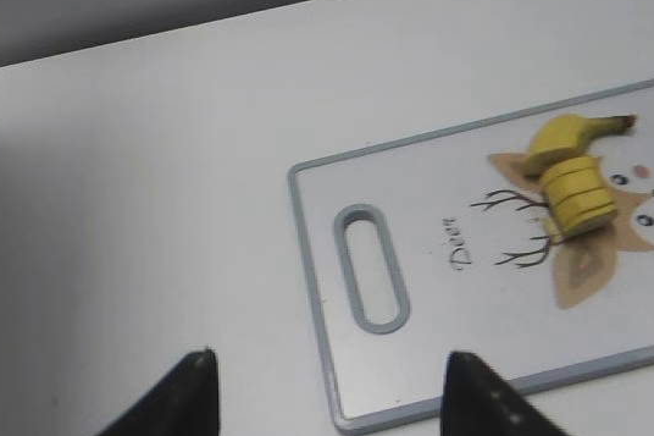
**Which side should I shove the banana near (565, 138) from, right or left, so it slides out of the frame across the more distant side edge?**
right

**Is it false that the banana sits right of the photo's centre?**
no

